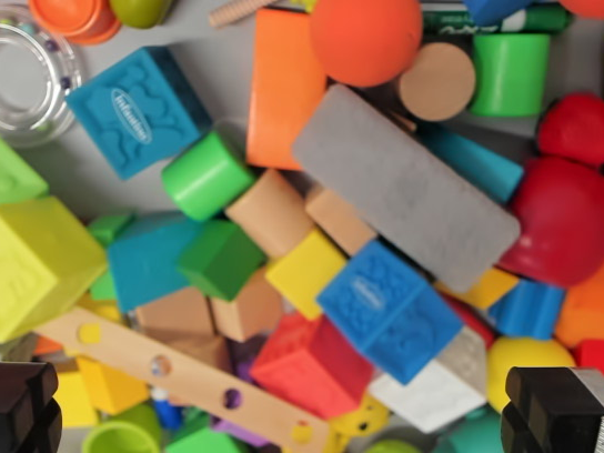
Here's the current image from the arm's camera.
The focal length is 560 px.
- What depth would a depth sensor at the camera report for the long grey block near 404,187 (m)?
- Looking through the camera, the long grey block near 404,187 is about 0.304 meters away.
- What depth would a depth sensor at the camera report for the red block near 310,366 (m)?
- Looking through the camera, the red block near 310,366 is about 0.343 meters away.
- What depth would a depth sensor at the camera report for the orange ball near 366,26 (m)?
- Looking through the camera, the orange ball near 366,26 is about 0.278 meters away.
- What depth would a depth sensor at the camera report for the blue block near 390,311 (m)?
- Looking through the camera, the blue block near 390,311 is about 0.303 meters away.
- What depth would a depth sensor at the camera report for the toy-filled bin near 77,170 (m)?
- Looking through the camera, the toy-filled bin near 77,170 is about 0.375 meters away.
